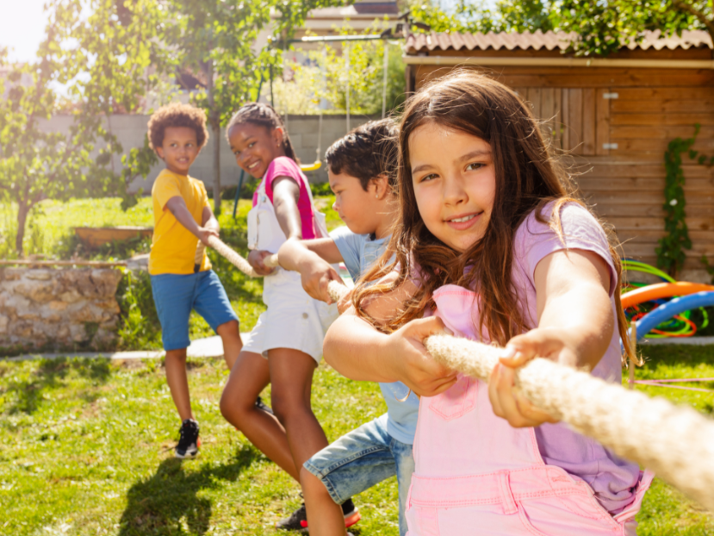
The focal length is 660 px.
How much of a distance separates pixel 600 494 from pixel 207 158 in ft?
41.6

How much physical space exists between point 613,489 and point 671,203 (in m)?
7.20

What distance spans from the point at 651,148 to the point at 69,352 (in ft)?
21.9

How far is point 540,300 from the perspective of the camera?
1163 millimetres

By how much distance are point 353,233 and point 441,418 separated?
47.2 inches

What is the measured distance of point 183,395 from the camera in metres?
3.82

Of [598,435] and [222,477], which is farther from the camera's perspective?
[222,477]

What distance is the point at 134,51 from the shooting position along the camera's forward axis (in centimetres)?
749

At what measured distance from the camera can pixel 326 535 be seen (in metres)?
2.10

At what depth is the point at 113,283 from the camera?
6.05 m

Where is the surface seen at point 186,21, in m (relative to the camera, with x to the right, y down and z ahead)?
(-2.49, -3.59, 9.54)

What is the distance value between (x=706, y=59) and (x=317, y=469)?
7.28 metres

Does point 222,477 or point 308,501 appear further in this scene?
point 222,477

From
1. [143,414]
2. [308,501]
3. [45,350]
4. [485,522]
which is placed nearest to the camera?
[485,522]

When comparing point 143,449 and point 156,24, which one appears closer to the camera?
point 143,449

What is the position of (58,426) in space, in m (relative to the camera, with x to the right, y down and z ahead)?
(-1.96, 1.04, 4.25)

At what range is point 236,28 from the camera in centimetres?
951

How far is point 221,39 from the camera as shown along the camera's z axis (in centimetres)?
935

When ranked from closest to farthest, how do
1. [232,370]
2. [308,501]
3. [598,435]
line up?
[598,435] < [308,501] < [232,370]

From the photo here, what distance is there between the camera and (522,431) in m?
1.21

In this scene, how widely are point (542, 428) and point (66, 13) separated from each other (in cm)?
743

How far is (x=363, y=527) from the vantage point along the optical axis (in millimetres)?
2943

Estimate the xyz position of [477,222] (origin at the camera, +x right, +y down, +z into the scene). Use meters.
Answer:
(0.25, -0.09, 1.38)
